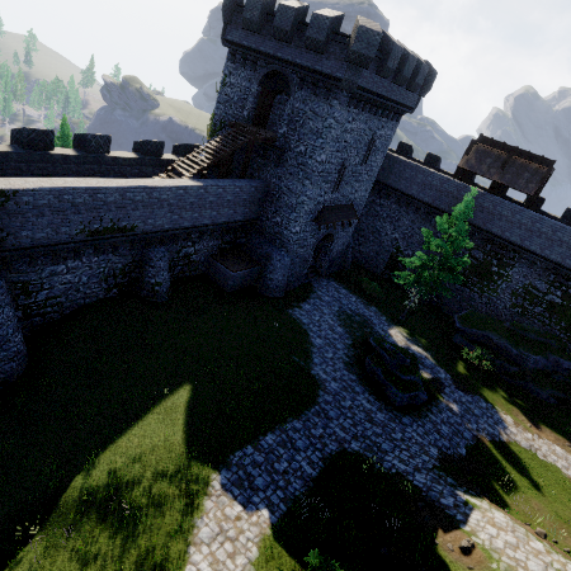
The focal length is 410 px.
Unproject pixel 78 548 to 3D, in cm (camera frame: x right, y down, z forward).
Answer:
(-658, 831, 1295)

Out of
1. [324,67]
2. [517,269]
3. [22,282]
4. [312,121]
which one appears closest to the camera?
[22,282]

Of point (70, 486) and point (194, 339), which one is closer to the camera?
point (70, 486)

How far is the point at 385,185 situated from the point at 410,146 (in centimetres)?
565

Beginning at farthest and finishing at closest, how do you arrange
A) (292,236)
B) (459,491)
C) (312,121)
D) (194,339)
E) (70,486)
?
(292,236) > (312,121) > (194,339) > (459,491) > (70,486)

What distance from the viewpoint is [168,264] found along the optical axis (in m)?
23.4

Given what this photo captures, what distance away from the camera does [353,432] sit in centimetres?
1906

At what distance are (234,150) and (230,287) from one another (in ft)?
29.9

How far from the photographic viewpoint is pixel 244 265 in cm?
2779

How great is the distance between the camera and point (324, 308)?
29016 millimetres

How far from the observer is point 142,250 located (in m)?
22.5

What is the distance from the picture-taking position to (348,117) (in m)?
25.0

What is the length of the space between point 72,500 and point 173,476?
10.9 feet

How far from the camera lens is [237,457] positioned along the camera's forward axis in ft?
52.8

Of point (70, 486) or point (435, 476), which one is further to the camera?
point (435, 476)

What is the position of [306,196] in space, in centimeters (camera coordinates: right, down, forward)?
(135, -587, 2631)

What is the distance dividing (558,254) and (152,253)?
28.9m

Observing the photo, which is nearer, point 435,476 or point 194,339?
point 435,476

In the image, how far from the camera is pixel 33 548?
12917 millimetres

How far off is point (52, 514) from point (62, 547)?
3.95ft

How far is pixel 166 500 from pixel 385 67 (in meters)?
24.3

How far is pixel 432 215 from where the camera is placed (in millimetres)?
35579

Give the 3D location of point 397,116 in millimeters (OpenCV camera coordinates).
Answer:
(8406, -12770, 30305)
